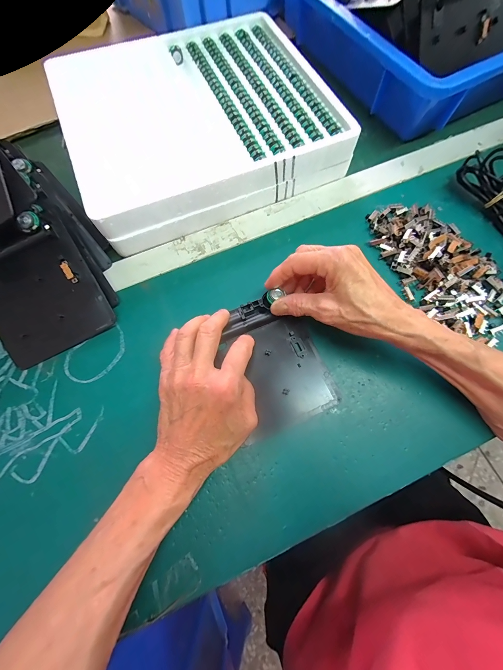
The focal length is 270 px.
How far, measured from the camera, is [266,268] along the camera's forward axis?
0.32 m

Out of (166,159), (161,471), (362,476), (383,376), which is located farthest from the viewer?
(166,159)

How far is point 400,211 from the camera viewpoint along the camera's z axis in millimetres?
325

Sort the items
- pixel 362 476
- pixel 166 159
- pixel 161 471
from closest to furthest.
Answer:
1. pixel 161 471
2. pixel 362 476
3. pixel 166 159

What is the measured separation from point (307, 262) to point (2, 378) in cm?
32.4

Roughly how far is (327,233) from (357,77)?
0.905ft

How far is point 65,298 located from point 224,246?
0.18m

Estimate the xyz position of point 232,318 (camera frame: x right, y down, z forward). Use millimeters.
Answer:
(-20, -17, 276)

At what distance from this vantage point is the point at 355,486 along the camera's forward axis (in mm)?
235

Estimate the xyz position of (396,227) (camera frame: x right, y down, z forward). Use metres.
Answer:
(0.168, -0.125, 0.308)

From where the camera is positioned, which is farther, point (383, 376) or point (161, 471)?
point (383, 376)

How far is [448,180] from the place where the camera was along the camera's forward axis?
0.35m

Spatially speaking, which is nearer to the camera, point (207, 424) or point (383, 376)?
point (207, 424)

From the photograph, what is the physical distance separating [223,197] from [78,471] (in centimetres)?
31.9

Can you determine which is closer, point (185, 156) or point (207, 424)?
point (207, 424)

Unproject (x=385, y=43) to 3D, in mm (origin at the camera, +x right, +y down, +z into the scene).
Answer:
(168, -365, 333)

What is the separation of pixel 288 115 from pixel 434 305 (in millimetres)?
285

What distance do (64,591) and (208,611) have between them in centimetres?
37.0

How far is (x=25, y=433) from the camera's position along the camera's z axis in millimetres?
255

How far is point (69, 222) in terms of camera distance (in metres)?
0.30

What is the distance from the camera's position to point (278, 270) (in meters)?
0.25

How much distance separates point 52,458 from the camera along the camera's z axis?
246mm

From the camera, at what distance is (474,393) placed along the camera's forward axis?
9.08 inches
